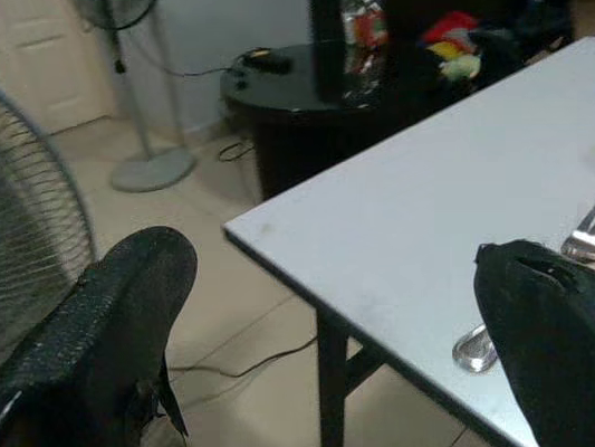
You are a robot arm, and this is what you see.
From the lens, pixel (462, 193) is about 40.2 cm away.
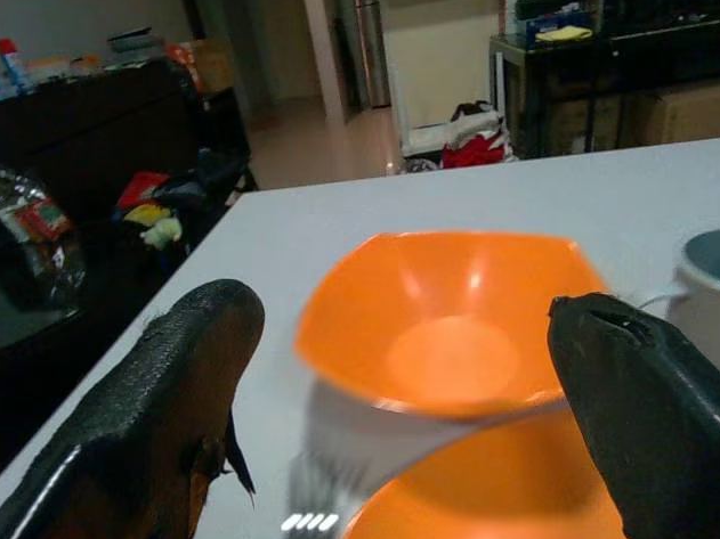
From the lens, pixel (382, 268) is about 37.5 cm away.
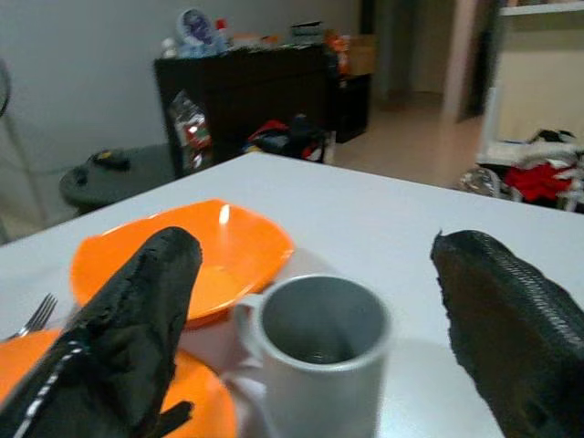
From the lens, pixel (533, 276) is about 6.9 cm away.
